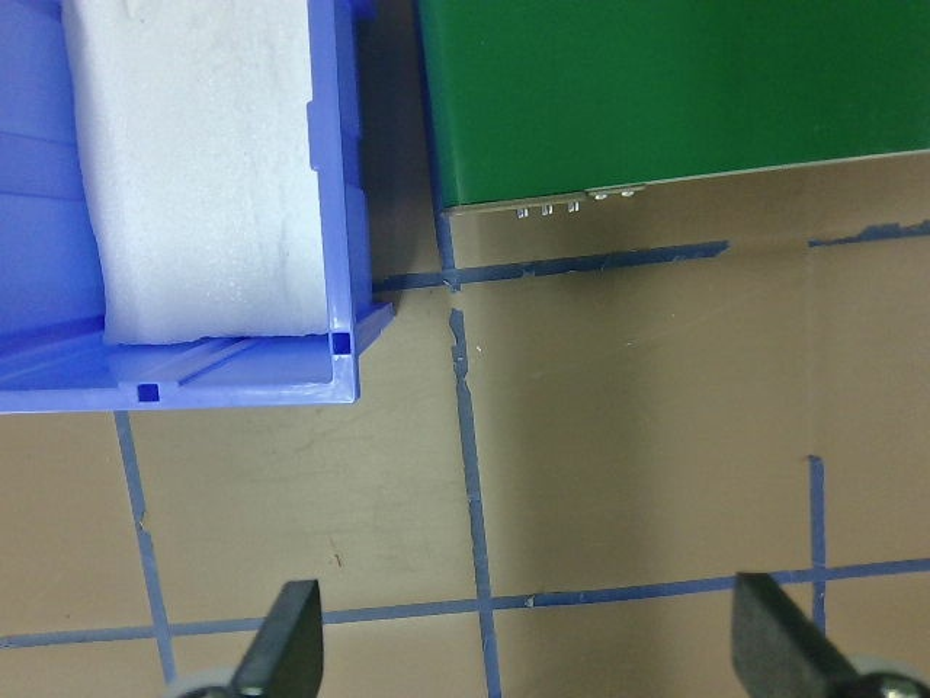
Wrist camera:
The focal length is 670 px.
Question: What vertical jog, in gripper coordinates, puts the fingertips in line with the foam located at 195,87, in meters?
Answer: up: 0.184m

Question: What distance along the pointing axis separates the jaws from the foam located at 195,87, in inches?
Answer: approximately 10.0in

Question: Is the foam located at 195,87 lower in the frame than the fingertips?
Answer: no

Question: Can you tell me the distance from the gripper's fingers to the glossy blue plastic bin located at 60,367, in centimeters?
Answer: approximately 31.4cm

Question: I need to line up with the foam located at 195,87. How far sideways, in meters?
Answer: left: 0.174m

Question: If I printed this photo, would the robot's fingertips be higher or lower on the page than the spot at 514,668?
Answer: higher

